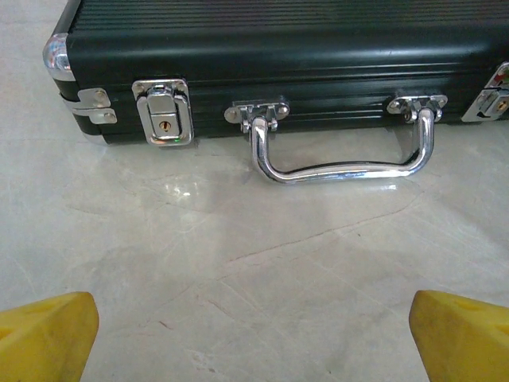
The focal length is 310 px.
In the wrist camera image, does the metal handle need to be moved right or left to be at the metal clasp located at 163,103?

left

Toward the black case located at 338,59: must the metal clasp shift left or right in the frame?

right

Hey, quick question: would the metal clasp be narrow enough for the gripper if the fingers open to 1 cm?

no

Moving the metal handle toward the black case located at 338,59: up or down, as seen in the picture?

up

